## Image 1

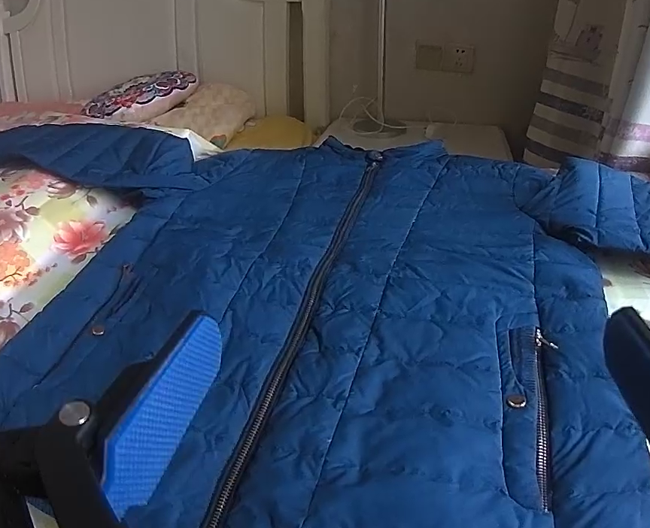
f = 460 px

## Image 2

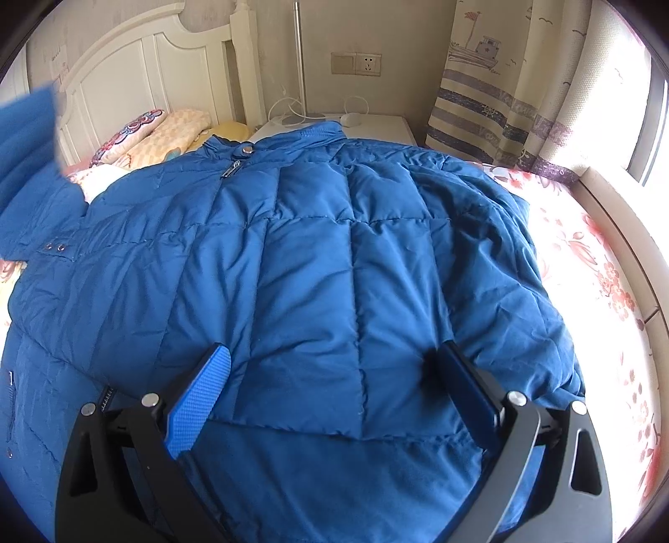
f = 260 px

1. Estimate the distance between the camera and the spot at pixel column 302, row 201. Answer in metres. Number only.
0.155
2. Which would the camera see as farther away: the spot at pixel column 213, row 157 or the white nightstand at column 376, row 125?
white nightstand at column 376, row 125
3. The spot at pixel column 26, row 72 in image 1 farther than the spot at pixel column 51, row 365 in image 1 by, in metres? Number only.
1.171
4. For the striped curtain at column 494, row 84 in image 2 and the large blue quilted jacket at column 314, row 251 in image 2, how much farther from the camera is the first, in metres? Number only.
0.251
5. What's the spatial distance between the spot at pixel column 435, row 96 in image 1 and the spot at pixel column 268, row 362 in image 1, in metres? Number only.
1.116
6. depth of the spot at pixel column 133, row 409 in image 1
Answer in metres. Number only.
0.082
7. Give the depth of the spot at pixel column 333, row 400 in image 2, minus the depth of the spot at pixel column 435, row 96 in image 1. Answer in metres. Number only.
-1.143
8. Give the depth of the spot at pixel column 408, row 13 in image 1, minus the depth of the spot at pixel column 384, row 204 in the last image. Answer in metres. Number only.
0.975
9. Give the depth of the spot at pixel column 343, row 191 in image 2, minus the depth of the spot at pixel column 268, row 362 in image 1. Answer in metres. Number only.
-0.170
